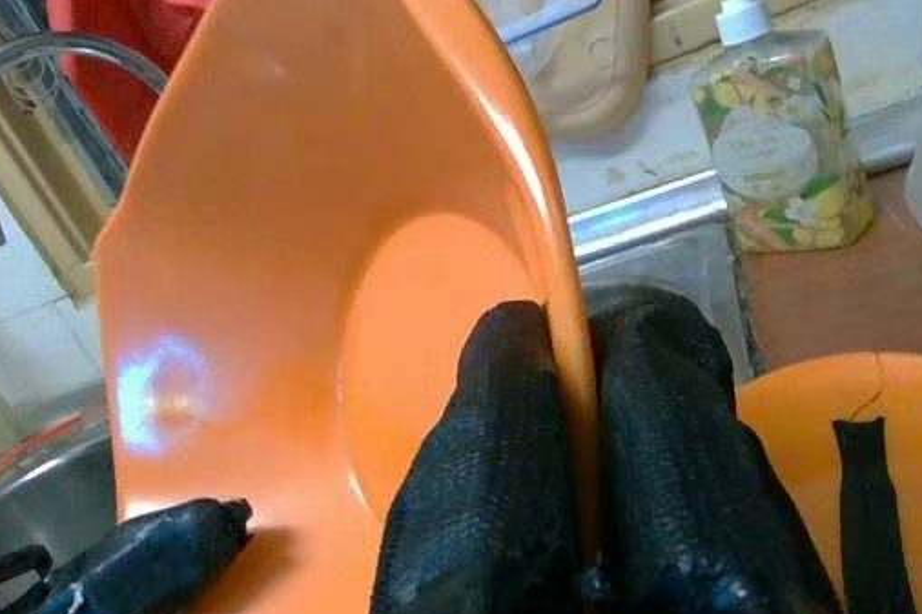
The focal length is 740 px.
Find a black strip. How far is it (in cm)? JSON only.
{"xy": [873, 525], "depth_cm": 23.7}
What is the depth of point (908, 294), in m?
0.357
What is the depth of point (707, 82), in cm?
43.3
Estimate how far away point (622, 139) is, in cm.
57.3
